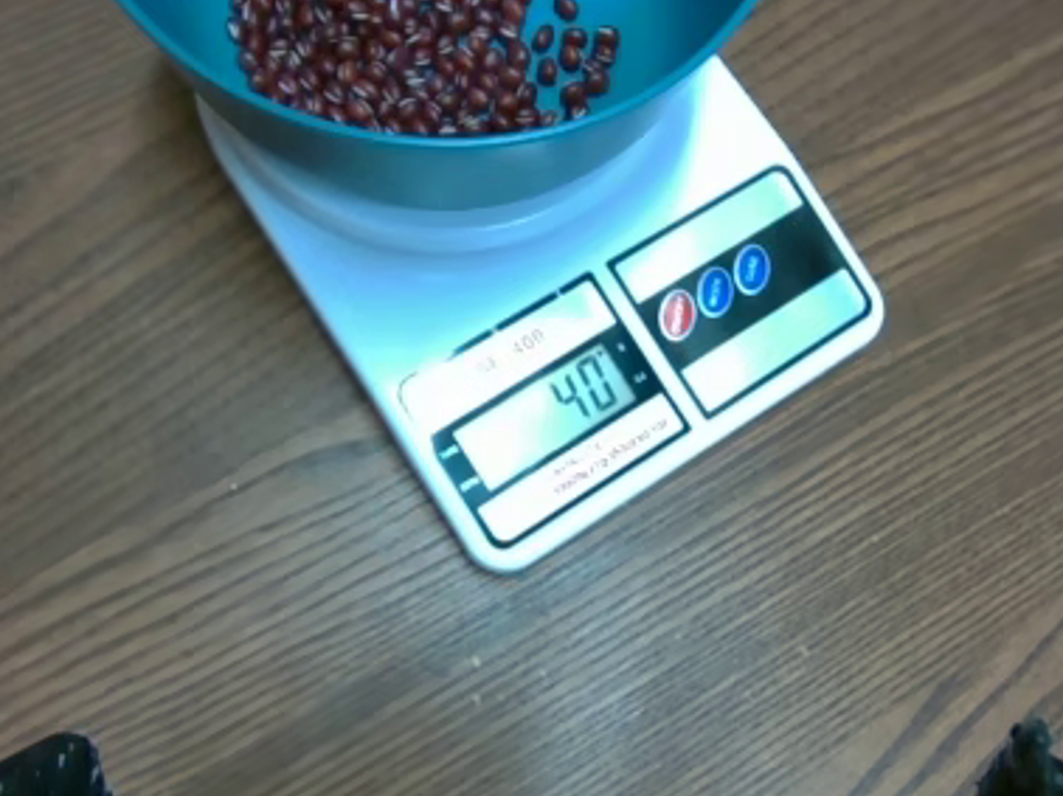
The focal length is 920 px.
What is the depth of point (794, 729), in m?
0.269
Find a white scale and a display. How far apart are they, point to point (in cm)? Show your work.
White scale: at (575, 327), depth ≈ 26.8 cm
Display: at (575, 395), depth ≈ 26.5 cm
Gap in the image plane ≈ 2.0 cm
Depth gap = 26.8 − 26.5 = 0.3 cm
Total distance = √(gap in the image plane² + depth gap²) = √(2.0² + 0.3²) = 2.0 cm
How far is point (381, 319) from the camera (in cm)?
26.1
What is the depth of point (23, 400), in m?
0.267
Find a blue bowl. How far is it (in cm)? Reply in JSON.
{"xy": [676, 1], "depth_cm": 25.7}
